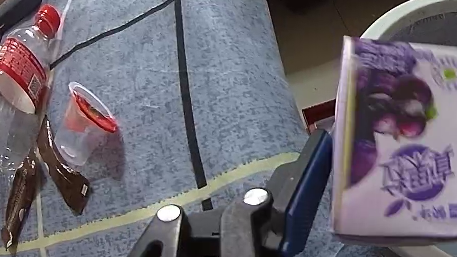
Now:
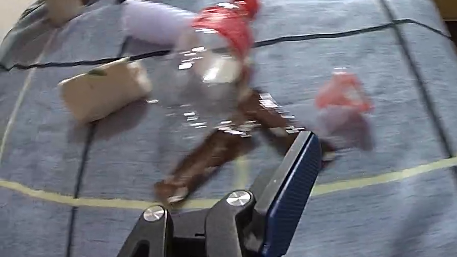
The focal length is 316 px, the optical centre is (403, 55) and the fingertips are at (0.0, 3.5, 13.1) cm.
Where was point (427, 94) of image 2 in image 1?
[187, 90]
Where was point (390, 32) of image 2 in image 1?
[172, 8]
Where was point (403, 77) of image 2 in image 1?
[169, 69]
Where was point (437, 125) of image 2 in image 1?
[192, 137]
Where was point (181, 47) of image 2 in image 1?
out of view
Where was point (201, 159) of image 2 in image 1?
[14, 202]
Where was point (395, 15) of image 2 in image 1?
out of view
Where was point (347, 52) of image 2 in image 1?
[125, 48]
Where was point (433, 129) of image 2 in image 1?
[188, 141]
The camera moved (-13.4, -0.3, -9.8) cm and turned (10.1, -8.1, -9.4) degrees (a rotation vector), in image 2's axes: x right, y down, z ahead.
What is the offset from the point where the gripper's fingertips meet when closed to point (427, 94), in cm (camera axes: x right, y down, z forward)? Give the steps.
Match in image 1: (187, 90)
Lens distortion: too large to triangulate
Depth: about 27.4 cm
Right of the camera = (x - centre x) * depth / focal length = (427 - 403) * 27.4 / 316 = 2.1 cm
Down from the camera = (y - centre y) * depth / focal length = (94 - 55) * 27.4 / 316 = 3.4 cm
Offset = (right, down, depth) - fingertips = (2.1, 3.4, 27.4) - (0.0, 3.5, 13.1) = (2.1, -0.1, 14.3) cm
Between the fingers? no
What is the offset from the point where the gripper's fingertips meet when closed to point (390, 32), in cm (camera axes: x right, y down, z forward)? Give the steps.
Match in image 1: (172, 8)
Lens distortion: too large to triangulate
Depth: about 32.6 cm
Right of the camera = (x - centre x) * depth / focal length = (390 - 403) * 32.6 / 316 = -1.3 cm
Down from the camera = (y - centre y) * depth / focal length = (32 - 55) * 32.6 / 316 = -2.4 cm
Offset = (right, down, depth) - fingertips = (-1.3, -2.4, 32.6) - (0.0, 3.5, 13.1) = (-1.3, -5.9, 19.5) cm
Between the fingers? no
